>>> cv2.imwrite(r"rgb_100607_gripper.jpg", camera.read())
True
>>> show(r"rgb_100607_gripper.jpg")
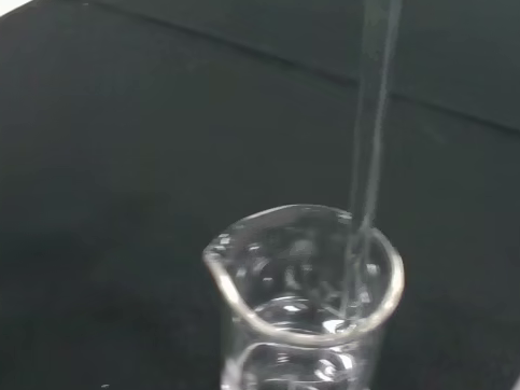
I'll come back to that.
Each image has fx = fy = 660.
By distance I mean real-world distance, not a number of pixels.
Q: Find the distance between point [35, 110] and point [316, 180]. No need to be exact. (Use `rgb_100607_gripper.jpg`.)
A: 210 mm.
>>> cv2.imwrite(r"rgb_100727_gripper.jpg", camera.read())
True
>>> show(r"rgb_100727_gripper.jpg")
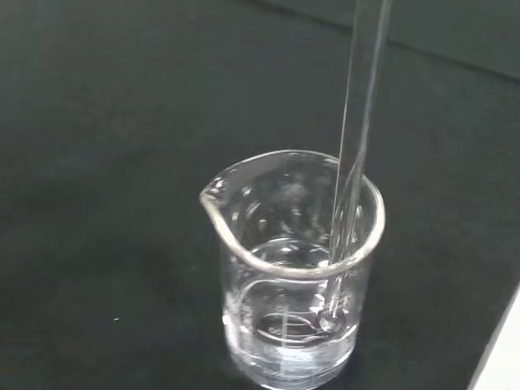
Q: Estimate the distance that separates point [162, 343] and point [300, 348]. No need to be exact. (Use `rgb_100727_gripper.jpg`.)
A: 81 mm.
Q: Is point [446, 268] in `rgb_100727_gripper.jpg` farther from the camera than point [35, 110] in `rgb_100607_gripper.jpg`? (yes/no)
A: No.
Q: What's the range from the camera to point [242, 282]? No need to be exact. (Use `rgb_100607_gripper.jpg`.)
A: 270 mm.
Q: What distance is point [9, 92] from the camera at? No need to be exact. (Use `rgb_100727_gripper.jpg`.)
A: 468 mm.
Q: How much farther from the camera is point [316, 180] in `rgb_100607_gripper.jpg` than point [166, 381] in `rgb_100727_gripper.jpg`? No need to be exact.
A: 116 mm.
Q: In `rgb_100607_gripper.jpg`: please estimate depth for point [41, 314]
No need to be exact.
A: 349 mm.
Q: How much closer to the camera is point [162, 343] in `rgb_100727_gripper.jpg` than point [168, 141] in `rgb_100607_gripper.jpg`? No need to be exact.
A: 127 mm.
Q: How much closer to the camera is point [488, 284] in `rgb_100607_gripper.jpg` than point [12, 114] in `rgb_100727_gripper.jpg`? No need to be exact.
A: 80 mm.
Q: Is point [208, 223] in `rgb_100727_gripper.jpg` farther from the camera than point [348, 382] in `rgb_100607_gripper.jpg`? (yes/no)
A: Yes.
